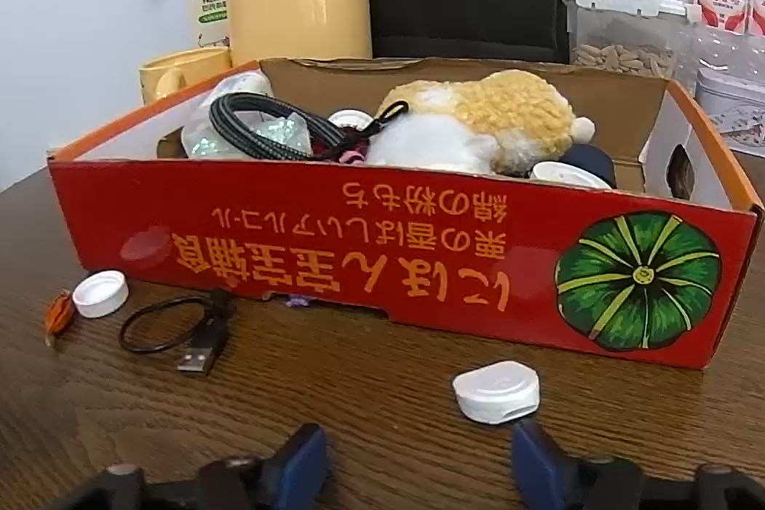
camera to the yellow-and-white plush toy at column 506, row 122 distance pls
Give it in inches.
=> 9.7
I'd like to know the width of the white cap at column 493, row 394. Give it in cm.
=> 2.7
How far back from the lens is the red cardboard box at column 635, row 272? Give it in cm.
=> 17.7
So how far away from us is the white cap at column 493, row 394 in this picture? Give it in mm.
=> 172
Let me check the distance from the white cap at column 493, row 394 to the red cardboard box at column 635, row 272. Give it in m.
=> 0.065
